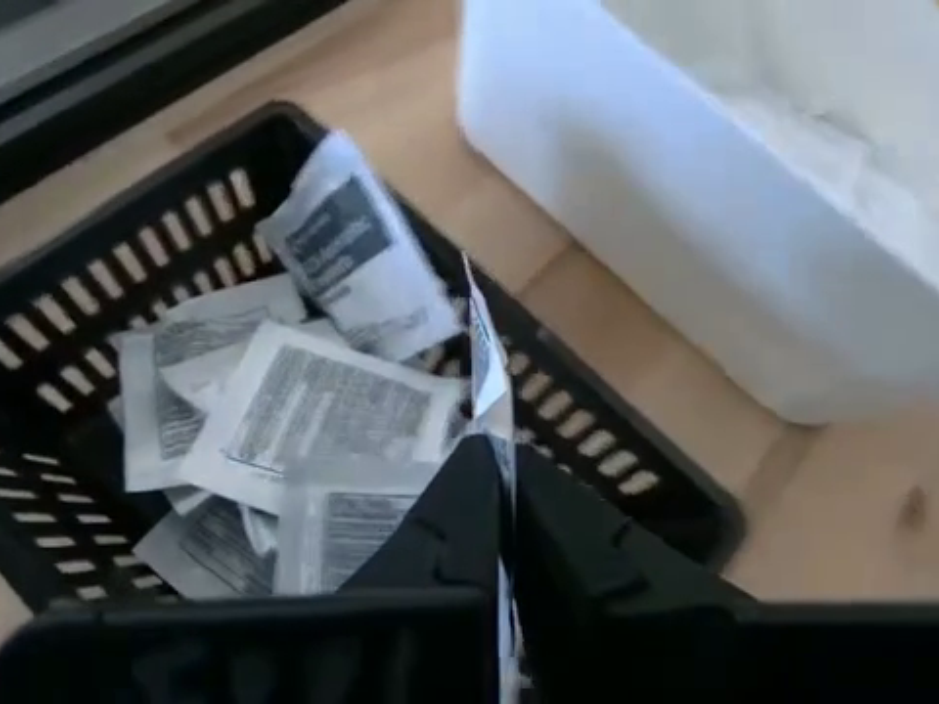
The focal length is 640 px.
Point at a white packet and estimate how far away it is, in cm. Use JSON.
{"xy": [337, 233], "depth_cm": 16.4}
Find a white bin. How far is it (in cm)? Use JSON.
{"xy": [855, 302], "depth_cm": 15.2}
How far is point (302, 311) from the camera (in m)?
0.18
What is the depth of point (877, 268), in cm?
14.1
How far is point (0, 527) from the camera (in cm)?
11.7
